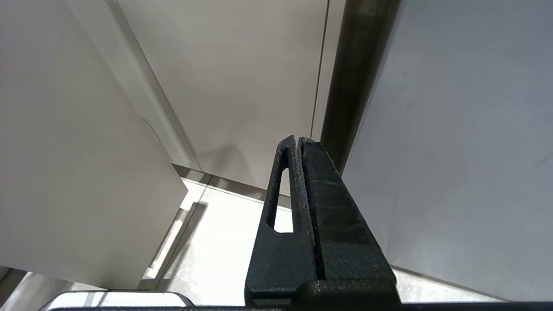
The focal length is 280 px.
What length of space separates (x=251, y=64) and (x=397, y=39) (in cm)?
24.9

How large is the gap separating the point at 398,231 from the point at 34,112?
25.37 inches

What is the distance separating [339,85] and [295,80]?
71 millimetres

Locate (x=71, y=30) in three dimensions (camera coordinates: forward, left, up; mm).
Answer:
(383, 281, 173)

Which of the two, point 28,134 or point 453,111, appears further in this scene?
point 28,134

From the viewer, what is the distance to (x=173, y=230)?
858mm

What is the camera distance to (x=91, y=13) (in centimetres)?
46.0

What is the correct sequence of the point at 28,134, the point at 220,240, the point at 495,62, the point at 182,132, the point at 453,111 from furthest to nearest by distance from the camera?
1. the point at 220,240
2. the point at 182,132
3. the point at 28,134
4. the point at 453,111
5. the point at 495,62

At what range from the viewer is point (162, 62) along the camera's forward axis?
507mm

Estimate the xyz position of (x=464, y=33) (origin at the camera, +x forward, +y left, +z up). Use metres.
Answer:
(0.231, -0.157, 0.103)

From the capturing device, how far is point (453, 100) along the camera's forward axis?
0.940 feet

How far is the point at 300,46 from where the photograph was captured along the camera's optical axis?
1.311 ft

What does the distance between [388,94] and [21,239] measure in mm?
529

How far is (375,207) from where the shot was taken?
0.526 meters

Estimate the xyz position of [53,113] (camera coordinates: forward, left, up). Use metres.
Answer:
(0.390, 0.312, 0.059)

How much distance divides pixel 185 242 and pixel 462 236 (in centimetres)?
72.2

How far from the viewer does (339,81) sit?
437 millimetres

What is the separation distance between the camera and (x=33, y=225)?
40.8 centimetres

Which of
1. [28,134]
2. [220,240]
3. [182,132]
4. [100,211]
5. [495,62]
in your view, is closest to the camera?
[495,62]

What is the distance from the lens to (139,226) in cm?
66.7

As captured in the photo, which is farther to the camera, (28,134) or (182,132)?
(182,132)

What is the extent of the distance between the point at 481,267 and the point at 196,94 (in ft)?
2.261

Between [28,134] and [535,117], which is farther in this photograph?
[28,134]
